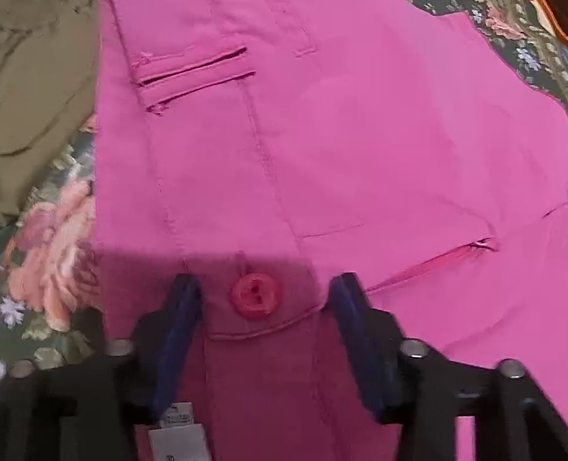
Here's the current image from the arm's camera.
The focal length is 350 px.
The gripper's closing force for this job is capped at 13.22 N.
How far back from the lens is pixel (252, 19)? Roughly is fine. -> about 5 inches
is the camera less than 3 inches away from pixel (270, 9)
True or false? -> false
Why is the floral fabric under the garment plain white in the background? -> The floral fabric isn't plain white; it has a dark green background with pink flowers.
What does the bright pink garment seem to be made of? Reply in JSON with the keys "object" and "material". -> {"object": "bright pink garment", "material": "woven fabric"}
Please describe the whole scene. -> A bright pink garment with stitched seams and a button lies spread over a dark floral fabric. Two dark gripper fingers reach in from the bottom of the view, on either side of the button. A piece of olive-brown cloth is visible at the upper left.
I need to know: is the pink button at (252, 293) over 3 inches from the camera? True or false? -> true
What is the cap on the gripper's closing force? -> 13.22 N
